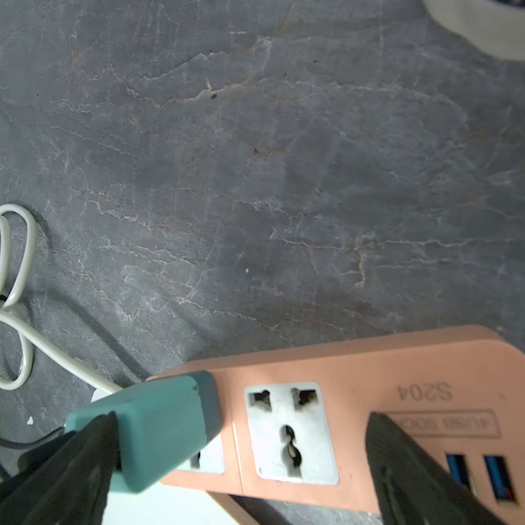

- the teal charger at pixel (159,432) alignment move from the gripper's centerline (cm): left: 3.0, down: 0.7
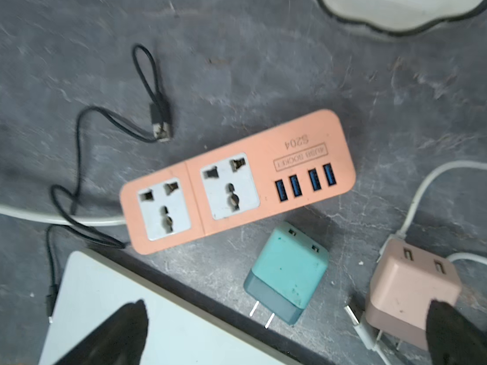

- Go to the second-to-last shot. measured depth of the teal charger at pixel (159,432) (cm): 10.1
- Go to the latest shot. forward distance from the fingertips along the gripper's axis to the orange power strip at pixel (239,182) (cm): 9.7
